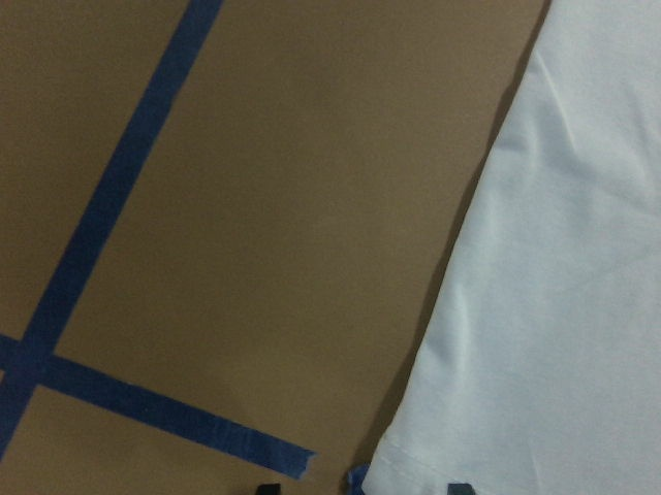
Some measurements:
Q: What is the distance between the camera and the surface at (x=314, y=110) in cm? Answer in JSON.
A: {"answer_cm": 16.8}
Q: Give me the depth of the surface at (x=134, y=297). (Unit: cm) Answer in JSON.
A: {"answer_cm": 15.5}
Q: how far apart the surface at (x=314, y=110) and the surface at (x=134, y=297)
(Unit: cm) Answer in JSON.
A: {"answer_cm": 8.7}
